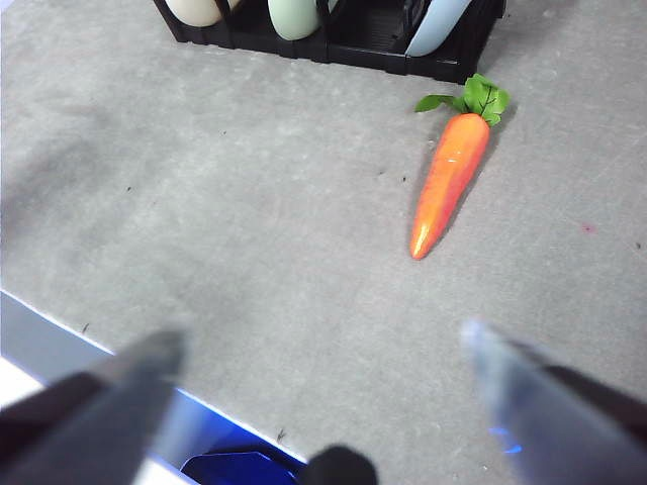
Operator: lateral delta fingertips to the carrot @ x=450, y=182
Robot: Estimate: 10.2 centimetres to the right.
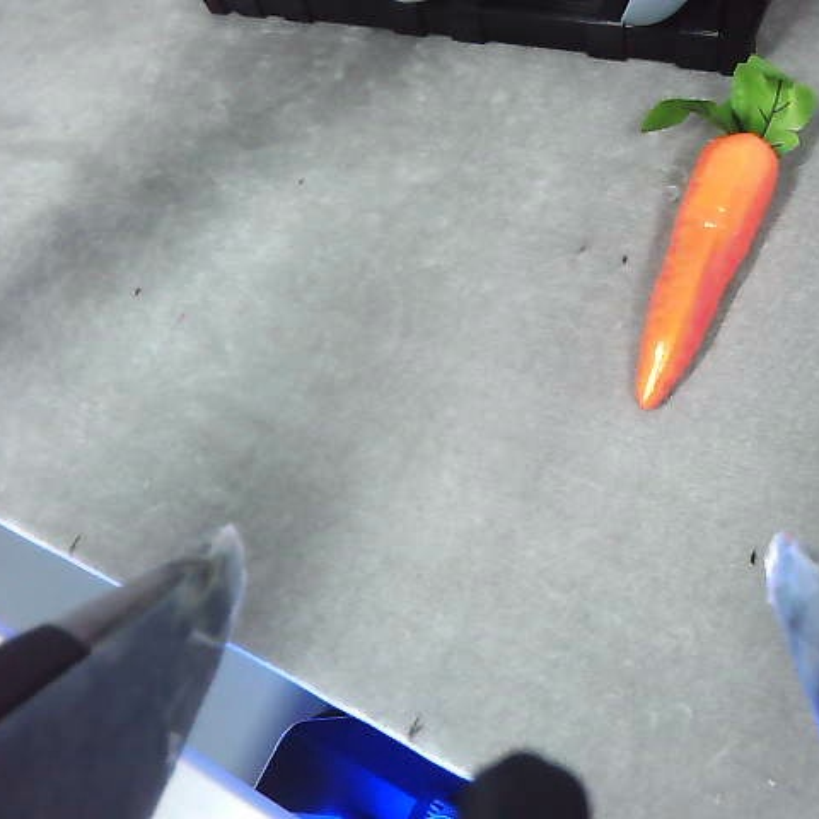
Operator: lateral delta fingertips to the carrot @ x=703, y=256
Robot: Estimate: 8.9 centimetres to the right.
